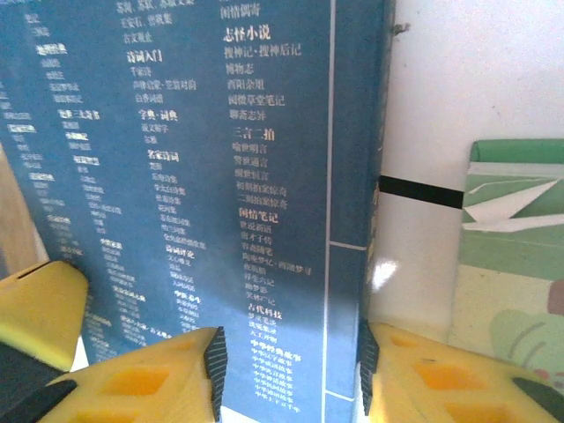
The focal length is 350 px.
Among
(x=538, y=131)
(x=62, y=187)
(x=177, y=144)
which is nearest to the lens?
(x=538, y=131)

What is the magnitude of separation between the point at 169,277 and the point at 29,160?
6.6 cm

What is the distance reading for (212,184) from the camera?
89 millimetres

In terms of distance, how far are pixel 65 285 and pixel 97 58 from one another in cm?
8.4

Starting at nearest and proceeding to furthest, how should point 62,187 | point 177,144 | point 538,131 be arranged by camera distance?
point 538,131
point 177,144
point 62,187

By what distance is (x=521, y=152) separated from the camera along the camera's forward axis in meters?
0.063

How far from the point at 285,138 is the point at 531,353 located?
6.8 cm

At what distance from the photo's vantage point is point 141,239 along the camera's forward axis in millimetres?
112

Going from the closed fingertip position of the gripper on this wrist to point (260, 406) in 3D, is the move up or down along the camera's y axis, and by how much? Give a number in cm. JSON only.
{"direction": "down", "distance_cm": 3.3}

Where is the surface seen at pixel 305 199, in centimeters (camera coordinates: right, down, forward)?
(0.5, -0.4, 7.9)

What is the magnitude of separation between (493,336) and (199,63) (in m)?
0.087

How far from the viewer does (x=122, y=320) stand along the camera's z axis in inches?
5.44

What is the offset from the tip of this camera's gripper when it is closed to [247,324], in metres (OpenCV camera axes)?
(-0.013, -0.001, 0.013)

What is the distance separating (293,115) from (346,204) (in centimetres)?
2.2

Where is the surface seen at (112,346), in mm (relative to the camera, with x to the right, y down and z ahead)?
(-74, 57, 151)

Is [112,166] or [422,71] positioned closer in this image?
[422,71]

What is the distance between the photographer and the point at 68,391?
61mm

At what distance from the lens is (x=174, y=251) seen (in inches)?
4.21

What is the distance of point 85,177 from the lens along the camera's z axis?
112 mm

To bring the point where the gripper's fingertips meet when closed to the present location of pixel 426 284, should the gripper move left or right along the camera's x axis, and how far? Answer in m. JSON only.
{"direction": "right", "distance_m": 0.032}

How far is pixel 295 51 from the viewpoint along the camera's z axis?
6.7cm

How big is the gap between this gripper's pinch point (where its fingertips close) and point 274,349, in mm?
14

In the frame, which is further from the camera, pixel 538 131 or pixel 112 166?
pixel 112 166

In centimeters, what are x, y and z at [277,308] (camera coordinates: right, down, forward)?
(-0.1, 2.6, 9.7)

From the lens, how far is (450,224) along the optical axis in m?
0.074

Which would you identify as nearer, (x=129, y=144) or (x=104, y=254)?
(x=129, y=144)

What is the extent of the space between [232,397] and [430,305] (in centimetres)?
8.2
